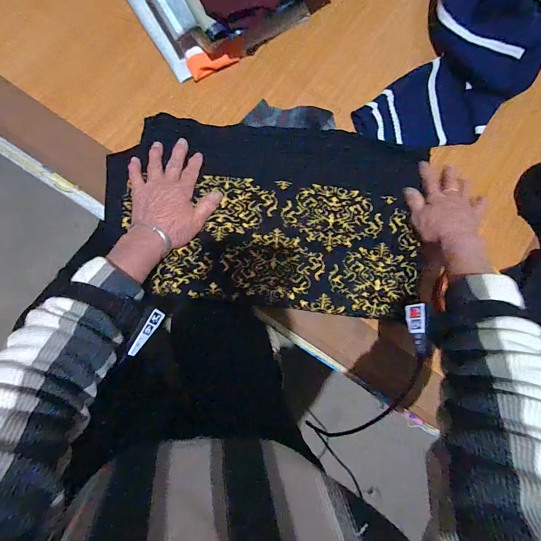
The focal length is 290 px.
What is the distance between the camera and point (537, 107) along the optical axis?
51.3 centimetres

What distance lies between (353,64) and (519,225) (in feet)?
1.30

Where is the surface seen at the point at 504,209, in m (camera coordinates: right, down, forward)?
(0.405, -0.105, 0.495)

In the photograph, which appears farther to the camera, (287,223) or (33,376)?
(287,223)

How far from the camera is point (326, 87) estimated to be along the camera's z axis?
477 millimetres

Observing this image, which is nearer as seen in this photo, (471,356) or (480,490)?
(480,490)

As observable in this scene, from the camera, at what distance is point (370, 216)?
44.9 cm

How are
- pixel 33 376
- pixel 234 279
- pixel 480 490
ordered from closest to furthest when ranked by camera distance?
pixel 480 490 → pixel 33 376 → pixel 234 279

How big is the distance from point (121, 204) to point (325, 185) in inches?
11.81

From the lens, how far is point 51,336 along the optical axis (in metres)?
0.26

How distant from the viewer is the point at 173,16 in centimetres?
38.6

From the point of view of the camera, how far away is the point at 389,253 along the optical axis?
432 millimetres

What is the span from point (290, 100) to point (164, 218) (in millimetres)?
290

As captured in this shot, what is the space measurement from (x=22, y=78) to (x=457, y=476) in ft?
2.25

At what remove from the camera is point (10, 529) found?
6.77 inches

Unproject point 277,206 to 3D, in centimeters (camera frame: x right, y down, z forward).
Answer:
(1.1, -9.5, 42.6)

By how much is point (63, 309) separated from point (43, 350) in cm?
4.1

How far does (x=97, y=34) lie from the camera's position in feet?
1.48

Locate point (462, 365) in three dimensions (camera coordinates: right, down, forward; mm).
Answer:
(185, 91, 275)

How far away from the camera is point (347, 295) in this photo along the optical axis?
0.42m

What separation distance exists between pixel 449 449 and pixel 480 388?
64 mm

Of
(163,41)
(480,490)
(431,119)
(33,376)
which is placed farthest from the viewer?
(431,119)

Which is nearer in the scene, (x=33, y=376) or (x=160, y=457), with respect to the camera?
(x=33, y=376)
